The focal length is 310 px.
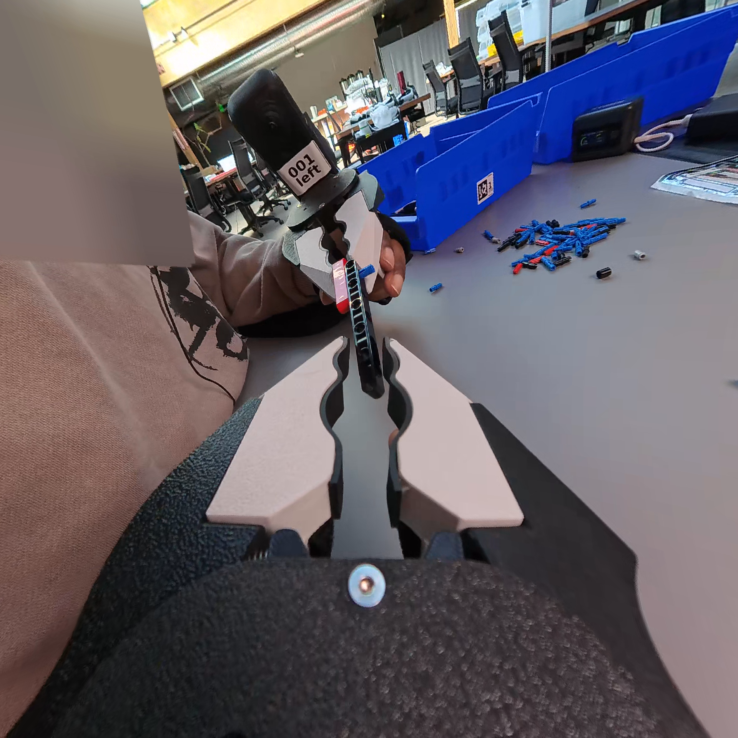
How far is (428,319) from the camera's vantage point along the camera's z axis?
311mm

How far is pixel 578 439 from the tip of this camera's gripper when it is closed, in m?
0.132

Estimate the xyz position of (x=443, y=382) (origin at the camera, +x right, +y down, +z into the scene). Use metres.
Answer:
(0.025, 0.005, 0.103)

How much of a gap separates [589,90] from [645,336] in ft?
1.570

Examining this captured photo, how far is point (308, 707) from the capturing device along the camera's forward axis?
0.126 feet

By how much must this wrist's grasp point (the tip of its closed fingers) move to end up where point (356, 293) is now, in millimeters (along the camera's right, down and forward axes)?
(-7, -26, 12)

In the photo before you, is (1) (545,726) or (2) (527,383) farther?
(2) (527,383)

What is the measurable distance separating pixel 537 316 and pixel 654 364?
87mm

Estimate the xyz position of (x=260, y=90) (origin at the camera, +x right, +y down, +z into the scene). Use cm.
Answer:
(-7.4, -18.9, 21.0)

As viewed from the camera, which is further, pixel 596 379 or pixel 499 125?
pixel 499 125

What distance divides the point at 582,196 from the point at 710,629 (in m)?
0.447

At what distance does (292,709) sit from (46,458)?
0.645ft

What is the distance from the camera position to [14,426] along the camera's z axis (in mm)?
151

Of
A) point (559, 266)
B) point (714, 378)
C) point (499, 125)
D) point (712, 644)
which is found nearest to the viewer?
point (712, 644)

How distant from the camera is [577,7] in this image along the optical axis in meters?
2.894

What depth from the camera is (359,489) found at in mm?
199

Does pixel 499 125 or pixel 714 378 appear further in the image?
pixel 499 125

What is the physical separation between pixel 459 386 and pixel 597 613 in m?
0.187

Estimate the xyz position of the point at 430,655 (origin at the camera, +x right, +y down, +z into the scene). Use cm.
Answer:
(0.8, 3.9, 4.3)

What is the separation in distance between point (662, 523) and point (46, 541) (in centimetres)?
28.8

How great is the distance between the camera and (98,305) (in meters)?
0.213

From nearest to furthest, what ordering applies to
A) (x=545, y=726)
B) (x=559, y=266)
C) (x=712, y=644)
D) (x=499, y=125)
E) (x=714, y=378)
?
(x=545, y=726)
(x=712, y=644)
(x=714, y=378)
(x=559, y=266)
(x=499, y=125)

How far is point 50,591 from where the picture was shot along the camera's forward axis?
15.1 centimetres

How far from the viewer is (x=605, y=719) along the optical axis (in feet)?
0.124

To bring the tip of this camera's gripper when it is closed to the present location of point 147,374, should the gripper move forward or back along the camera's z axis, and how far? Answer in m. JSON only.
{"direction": "forward", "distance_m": 0.076}

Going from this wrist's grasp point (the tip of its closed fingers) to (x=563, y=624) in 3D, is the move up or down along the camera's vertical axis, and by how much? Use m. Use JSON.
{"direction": "down", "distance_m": 0.052}

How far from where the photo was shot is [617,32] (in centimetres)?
280.5
